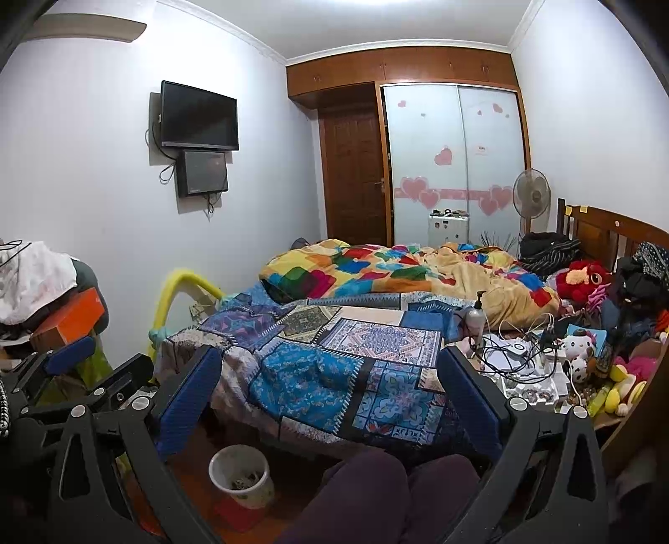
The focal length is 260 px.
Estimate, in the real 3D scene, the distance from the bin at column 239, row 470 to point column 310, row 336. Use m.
0.542 m.
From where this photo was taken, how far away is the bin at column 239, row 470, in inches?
25.6 in.
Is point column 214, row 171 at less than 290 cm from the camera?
Yes.
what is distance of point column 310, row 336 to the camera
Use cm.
75.5 cm.
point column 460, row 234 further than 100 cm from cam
Yes.
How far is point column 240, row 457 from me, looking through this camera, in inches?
25.5 in.
